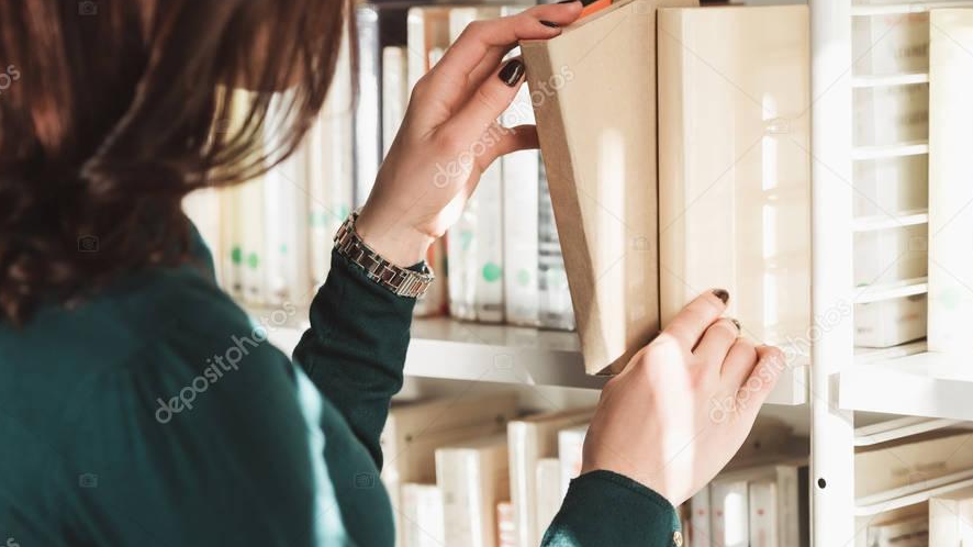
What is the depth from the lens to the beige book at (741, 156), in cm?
196.3
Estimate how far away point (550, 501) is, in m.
2.199
